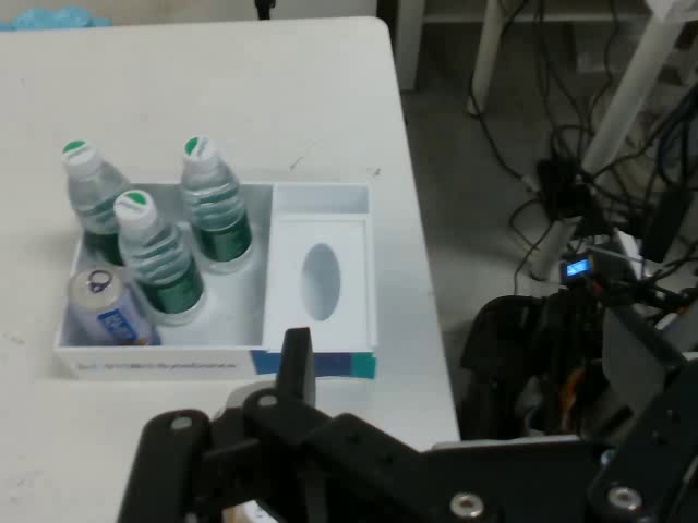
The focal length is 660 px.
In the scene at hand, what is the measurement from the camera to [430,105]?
2.00 meters

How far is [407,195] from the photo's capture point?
32.03 inches

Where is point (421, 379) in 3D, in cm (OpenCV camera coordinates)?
(7.5, 12.5, 69.1)

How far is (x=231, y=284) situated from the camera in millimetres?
734

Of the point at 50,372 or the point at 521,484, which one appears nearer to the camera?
the point at 521,484

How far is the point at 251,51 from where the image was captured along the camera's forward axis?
93.5cm

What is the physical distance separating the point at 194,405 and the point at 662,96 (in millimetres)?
1813

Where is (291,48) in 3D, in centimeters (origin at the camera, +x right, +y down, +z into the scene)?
(-8.2, -30.3, 94.2)

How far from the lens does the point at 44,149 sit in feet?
2.73

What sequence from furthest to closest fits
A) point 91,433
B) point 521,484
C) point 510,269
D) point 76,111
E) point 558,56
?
point 558,56 > point 510,269 > point 76,111 > point 91,433 > point 521,484

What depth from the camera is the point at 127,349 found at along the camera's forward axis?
0.61 metres

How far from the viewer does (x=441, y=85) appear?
80.61 inches

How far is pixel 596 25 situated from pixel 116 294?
6.702ft

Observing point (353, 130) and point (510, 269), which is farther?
point (510, 269)

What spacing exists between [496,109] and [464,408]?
3.184 ft

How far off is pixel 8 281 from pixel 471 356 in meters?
0.96

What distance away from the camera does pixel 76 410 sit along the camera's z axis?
0.66m

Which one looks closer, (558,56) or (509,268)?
(509,268)

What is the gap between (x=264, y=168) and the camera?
824 mm

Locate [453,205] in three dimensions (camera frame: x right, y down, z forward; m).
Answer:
(0.284, -0.152, 1.809)

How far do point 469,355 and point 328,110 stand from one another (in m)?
0.74

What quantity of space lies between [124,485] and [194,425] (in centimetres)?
56.3

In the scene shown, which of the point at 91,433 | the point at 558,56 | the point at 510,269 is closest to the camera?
the point at 91,433
